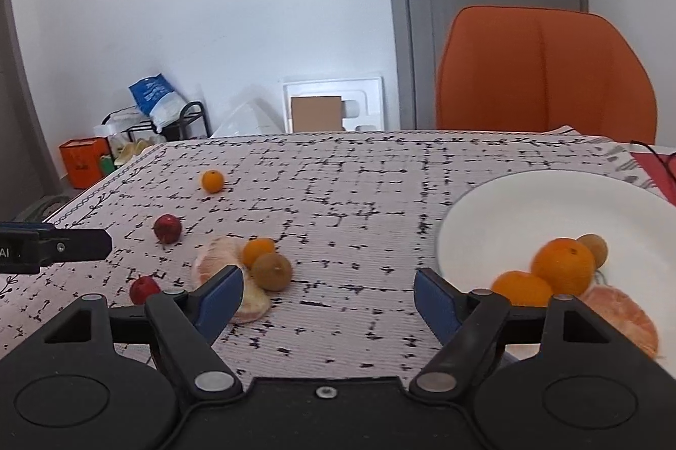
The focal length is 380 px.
<question>Which direction, left or right, should a viewer glance to move from the brown kiwi-like fruit at pixel [271, 272] over to the small red fruit at pixel [139, 287] in this picture?
A) right
B) left</question>
<answer>B)</answer>
<question>In image terms, which way, left or right, should the gripper shift to go from the small red fruit at pixel [139, 287] over to the brown kiwi-like fruit at pixel [271, 272]?
A) left
B) right</question>
<answer>B)</answer>
<question>If the goal is to get the white plate at pixel [564, 196] farther from the photo's vertical midline, should I tap its left or right side?
A) right
B) left</question>
<answer>B)</answer>
